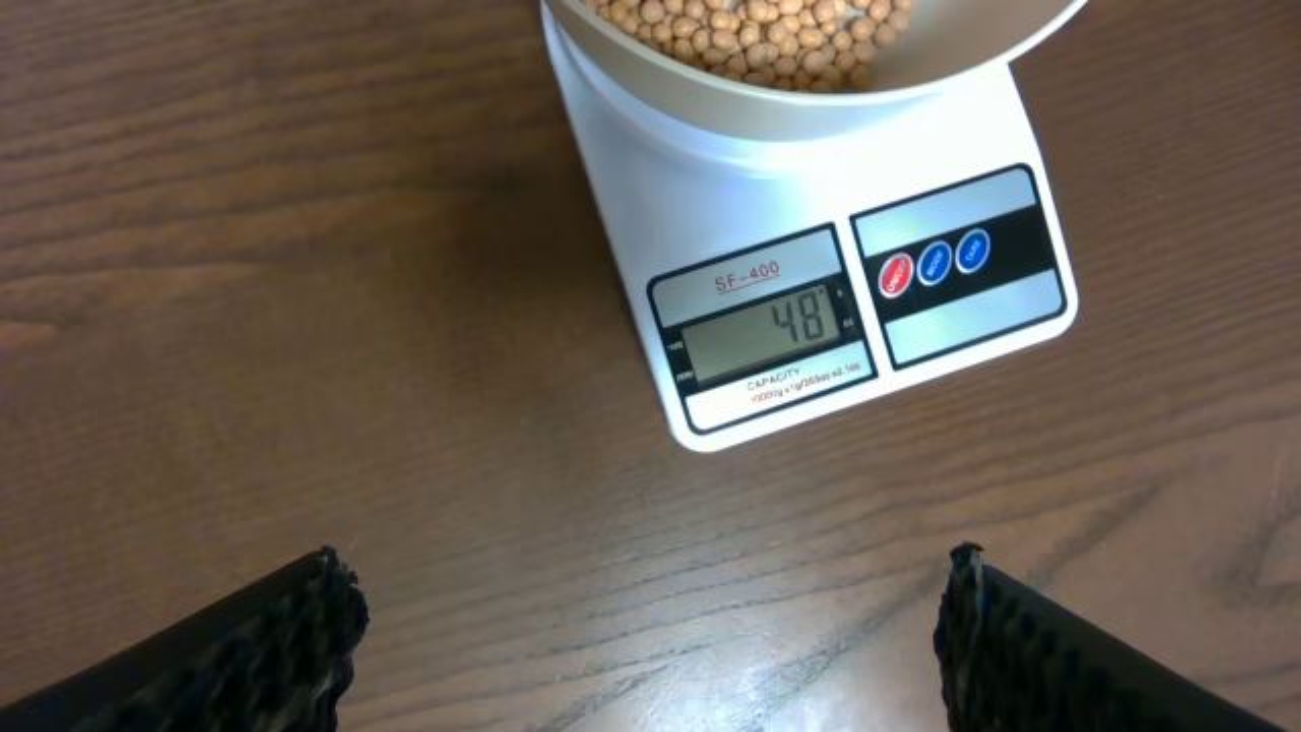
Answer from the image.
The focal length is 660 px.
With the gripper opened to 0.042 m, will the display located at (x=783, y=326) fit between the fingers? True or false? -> True
